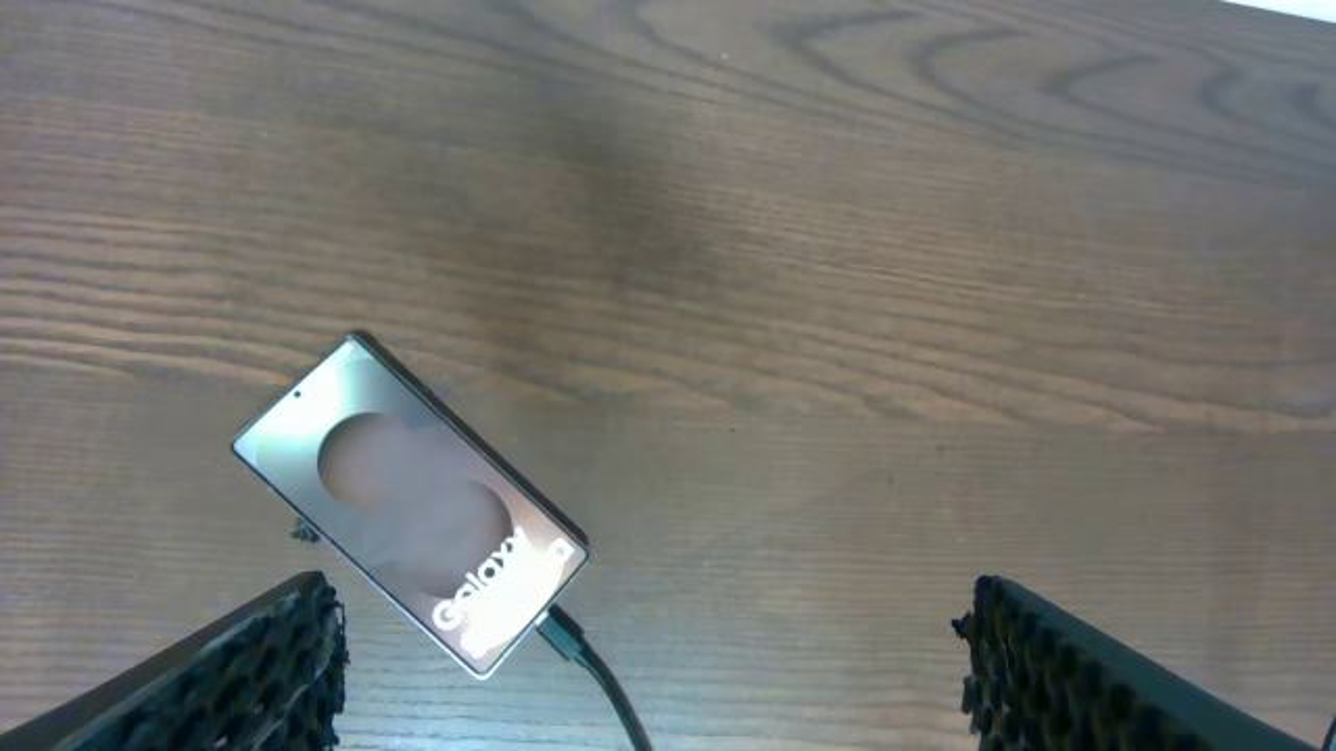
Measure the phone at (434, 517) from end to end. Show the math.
Real size ≈ 16.4 cm
Opposite edges: (293, 387), (541, 616)
Apparent size = √((541 - 293)² + (616 - 387)²) = 338 px
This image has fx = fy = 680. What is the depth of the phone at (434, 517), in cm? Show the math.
Distance = focal length · real size / apparent size = 680 · 16.4 / 338 = 33.0 cm
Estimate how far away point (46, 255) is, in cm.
32.9
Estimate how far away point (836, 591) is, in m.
0.37
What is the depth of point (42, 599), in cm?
29.6
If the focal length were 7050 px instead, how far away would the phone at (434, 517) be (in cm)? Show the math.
Distance = focal length · real size / apparent size = 7050 · 16.4 / 338 = 342.1 cm
